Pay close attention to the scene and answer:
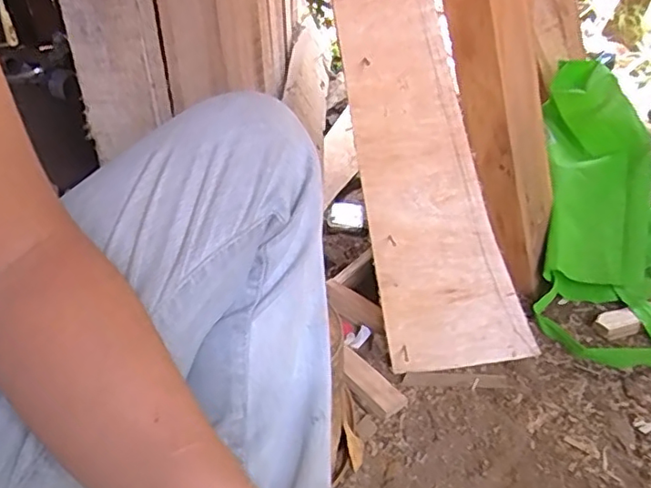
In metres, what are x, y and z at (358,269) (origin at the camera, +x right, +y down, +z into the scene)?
(0.051, 0.042, 0.915)

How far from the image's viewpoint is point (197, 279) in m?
0.358

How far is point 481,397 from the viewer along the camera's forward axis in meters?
0.742

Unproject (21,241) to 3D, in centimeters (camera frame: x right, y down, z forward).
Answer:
(-13.8, -0.1, 26.6)

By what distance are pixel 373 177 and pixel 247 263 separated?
0.326 metres

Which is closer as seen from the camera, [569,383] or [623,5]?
[569,383]

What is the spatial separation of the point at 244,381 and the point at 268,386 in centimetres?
2.0

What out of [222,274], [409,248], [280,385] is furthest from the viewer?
[409,248]

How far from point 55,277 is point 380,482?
0.468 meters

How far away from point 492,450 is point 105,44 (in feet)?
2.145

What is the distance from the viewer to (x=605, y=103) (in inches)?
41.40

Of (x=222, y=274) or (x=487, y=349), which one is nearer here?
(x=222, y=274)

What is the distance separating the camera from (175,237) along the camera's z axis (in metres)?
0.355

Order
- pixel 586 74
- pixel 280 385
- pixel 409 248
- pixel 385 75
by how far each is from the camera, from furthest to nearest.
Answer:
pixel 586 74 > pixel 409 248 > pixel 385 75 > pixel 280 385

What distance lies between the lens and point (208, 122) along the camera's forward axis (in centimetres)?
39.4

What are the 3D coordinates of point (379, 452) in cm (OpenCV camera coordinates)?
(6.1, 24.0, 66.1)

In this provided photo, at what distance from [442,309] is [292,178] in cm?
40.1

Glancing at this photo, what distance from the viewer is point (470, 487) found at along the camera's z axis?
0.624 meters

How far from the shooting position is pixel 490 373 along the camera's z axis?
778mm

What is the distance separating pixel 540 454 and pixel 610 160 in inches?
21.60

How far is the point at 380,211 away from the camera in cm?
68.9

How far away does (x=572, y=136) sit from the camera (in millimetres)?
1086

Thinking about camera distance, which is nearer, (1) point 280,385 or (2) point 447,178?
(1) point 280,385
